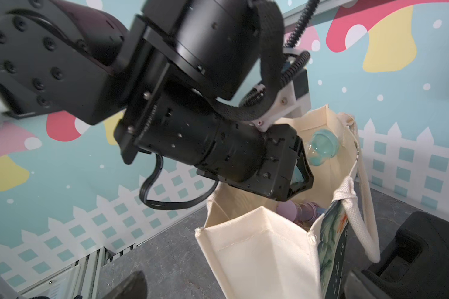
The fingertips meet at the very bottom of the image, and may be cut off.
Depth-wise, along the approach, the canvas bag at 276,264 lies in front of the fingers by 4 inches.
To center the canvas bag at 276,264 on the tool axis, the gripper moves 1 inch to the right and 4 inches down.
